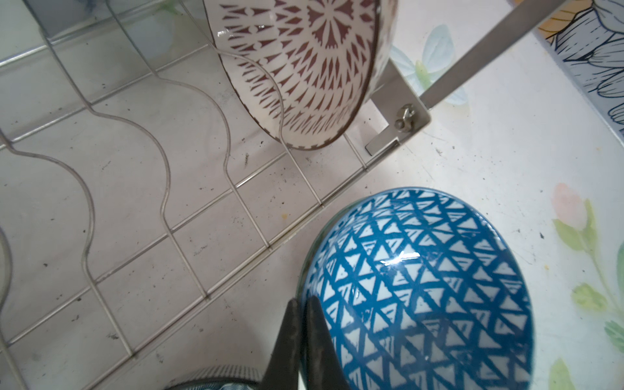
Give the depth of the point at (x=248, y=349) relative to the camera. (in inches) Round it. The camera is 6 in from the point at (x=248, y=349).
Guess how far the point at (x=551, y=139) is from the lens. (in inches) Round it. The camera is 9 in from the point at (x=551, y=139).
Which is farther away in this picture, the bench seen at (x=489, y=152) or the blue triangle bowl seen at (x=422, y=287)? The farther one is the bench.
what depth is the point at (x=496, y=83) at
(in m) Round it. About 0.23 m from the camera.
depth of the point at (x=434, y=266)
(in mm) 139 mm or so.
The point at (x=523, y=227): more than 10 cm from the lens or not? yes
